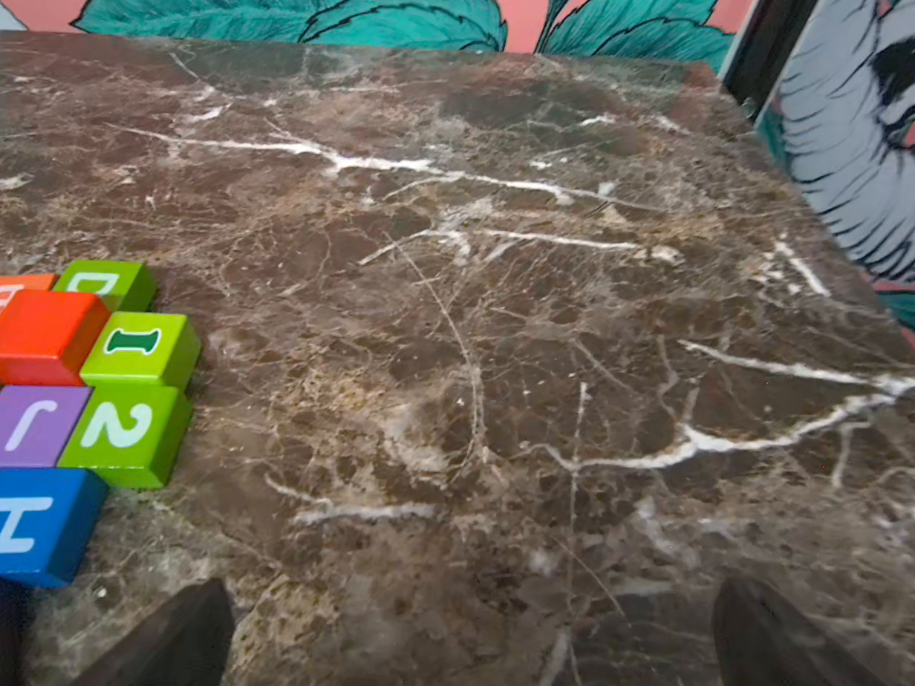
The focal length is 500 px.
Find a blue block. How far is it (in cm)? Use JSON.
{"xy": [21, 540], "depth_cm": 14.7}
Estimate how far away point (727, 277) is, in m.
0.26
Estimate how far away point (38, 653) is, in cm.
14.4
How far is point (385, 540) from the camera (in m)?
0.17
